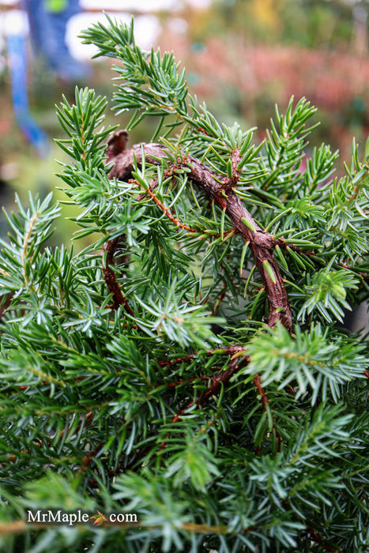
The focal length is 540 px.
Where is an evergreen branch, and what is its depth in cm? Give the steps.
Location: (232, 211)
Opposite edges: (136, 144), (291, 314)
Size in pixels = √((291 - 136)² + (314 - 144)²) = 230 px
Real size ≈ 11.0 cm
Depth = focal length · real size / size in pixels = 540 · 11.0 / 230 = 25.8 cm
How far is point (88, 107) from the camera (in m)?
0.255
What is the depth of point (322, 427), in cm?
23.6
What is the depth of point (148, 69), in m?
0.263
